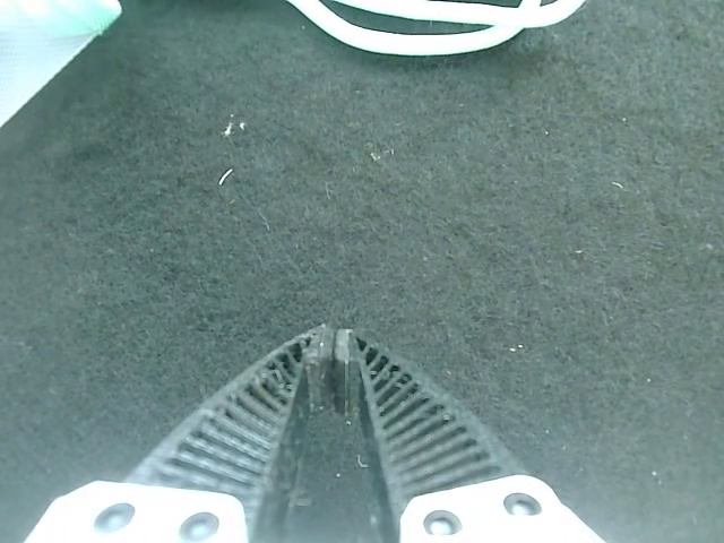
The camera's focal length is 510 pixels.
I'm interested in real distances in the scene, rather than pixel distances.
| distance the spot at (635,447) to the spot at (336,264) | 10.7 centimeters |
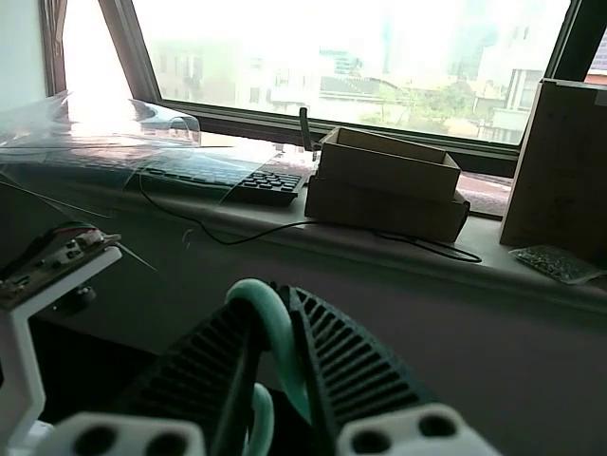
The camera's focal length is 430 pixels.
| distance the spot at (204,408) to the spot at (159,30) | 118.7 centimeters |
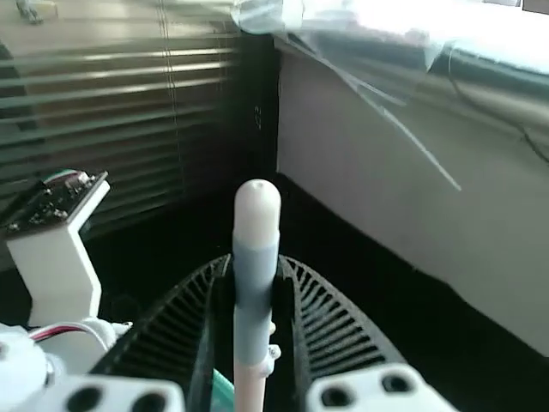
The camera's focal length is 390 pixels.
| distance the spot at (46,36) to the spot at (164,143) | 24.9 centimeters |
